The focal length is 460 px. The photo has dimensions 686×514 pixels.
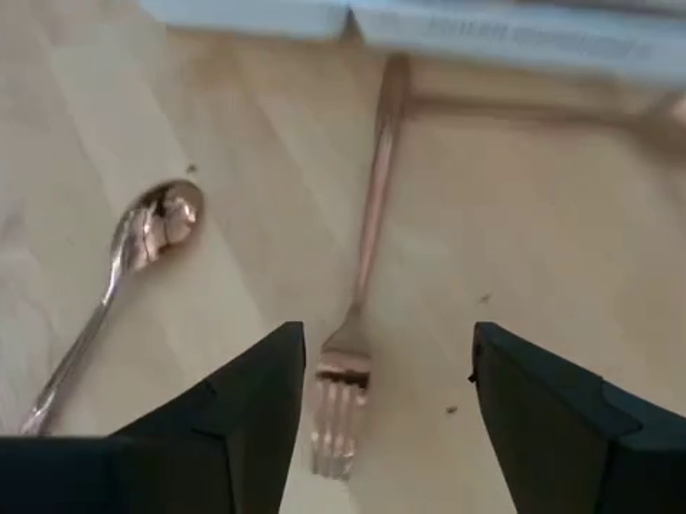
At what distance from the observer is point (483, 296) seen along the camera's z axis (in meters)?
0.207

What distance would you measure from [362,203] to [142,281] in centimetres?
11.6

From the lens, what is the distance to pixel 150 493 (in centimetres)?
4.0

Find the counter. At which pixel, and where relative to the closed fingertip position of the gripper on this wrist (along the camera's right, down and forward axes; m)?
[578,257], offset (0.093, -0.020, 0.095)

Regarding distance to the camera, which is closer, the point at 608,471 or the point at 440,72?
the point at 608,471

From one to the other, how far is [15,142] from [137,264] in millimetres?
105

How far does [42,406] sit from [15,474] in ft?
0.768

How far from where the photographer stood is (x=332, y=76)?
9.30 inches

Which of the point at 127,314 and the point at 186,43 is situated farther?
the point at 186,43

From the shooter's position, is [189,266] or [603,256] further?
[189,266]

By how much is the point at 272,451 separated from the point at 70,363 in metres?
0.198

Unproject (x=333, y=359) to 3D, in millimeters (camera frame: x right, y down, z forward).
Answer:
(-4, 47, 211)

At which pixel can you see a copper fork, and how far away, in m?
(363, 271), 0.216 m

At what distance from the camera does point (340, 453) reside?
0.204 metres

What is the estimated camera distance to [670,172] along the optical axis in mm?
205

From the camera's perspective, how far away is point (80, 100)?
0.255 meters

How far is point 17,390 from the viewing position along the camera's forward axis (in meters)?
0.230

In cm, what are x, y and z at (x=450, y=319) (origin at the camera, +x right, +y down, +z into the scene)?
(4.9, 2.8, 20.8)

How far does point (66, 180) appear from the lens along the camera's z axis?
24.7cm
